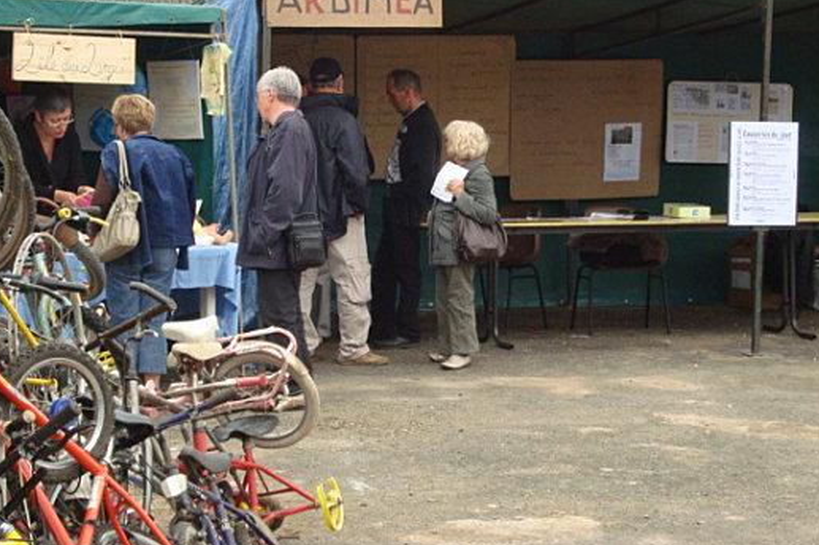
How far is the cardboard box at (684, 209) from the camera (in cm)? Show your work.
Edges: (663, 210), (711, 211)
Real size ≈ 37.1 cm
Size in the image = √((711 − 663)² + (211 − 210)²) = 48 px
Focal length ≈ 1300 px
Distance from the camera = focal length × real size ÷ size in the image = 1300 × 37.1 ÷ 48 = 1004.8 cm
